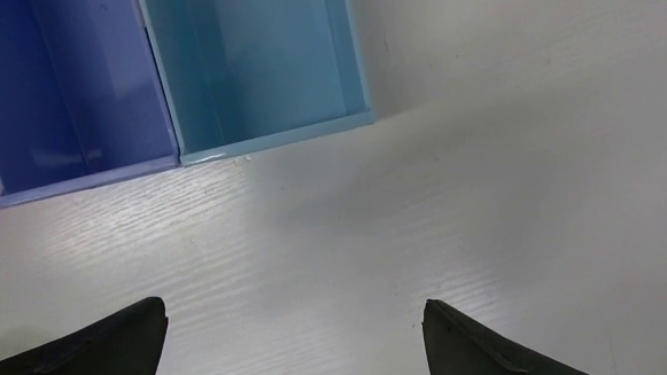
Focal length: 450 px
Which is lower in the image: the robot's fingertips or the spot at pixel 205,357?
The spot at pixel 205,357.

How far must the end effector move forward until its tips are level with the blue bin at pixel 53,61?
Approximately 5.4 inches.

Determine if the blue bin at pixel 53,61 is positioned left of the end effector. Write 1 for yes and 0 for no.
1

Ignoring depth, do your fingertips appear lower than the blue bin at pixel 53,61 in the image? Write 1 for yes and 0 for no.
1.

